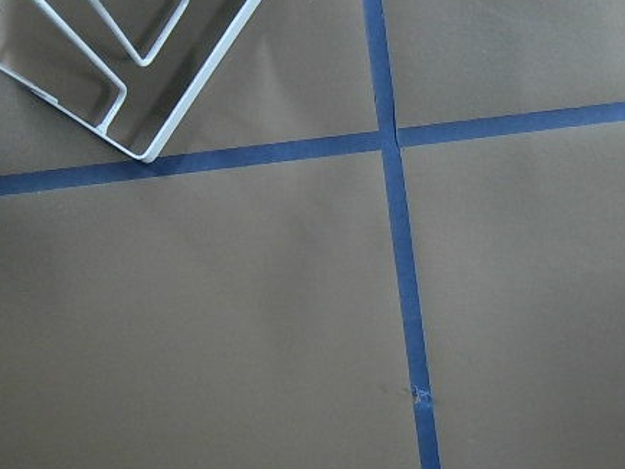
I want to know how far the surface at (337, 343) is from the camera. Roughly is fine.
Somewhere near 34 centimetres.
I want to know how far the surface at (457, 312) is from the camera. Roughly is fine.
Somewhere near 34 centimetres.
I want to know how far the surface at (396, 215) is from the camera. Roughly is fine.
Somewhere near 34 centimetres.
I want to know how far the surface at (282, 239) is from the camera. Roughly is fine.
Somewhere near 34 centimetres.
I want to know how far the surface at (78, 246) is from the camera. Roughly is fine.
Somewhere near 35 centimetres.
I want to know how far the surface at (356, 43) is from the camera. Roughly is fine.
Somewhere near 35 centimetres.
